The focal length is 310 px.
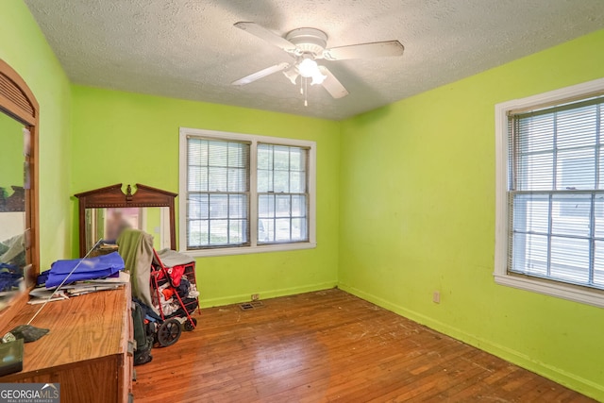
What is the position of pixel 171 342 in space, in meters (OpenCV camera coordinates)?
(-1.21, 1.30, 2.84)

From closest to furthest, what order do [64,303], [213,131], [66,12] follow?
[64,303] → [66,12] → [213,131]

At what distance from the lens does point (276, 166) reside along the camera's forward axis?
4.33 meters

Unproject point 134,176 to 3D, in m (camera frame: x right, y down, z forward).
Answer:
(-1.89, -0.29, 3.47)

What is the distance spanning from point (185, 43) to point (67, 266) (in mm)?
1737

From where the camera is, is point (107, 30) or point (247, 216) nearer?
point (107, 30)

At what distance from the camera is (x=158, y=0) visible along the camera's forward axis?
6.00ft

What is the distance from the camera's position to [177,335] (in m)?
2.89

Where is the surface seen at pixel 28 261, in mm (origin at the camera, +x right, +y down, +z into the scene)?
(-1574, 348, 1773)

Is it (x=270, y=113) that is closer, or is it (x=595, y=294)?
(x=595, y=294)

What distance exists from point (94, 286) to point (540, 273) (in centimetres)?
324

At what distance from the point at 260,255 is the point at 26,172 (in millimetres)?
2754

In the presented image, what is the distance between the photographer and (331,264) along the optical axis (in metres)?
4.72

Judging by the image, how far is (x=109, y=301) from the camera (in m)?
1.63

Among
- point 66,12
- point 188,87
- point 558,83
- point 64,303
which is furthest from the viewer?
point 188,87

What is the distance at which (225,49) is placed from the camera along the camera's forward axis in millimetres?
2412

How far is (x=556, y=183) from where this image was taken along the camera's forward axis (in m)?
2.41

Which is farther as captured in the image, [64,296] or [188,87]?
[188,87]

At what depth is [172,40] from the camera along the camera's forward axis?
2271 mm

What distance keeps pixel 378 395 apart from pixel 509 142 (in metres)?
2.32

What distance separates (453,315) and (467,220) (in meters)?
0.97

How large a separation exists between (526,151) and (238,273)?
11.0ft

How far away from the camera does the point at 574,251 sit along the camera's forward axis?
7.62 ft
